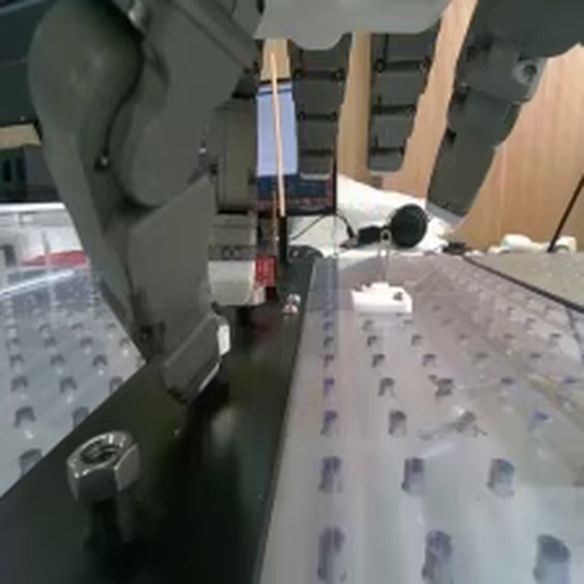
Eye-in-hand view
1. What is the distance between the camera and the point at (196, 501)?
87 mm
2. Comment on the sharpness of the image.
Slightly soft and low resolution
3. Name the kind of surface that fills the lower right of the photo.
A clear, perforated plastic-looking panel
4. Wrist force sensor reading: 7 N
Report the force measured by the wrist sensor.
The wrist force sensor reads 7 N.
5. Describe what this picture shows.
Dark grey robotic fingers reach down over a black strip with a metal hex nut on it, between clear panels dotted with rows of holes or pegs, with a cluttered background.
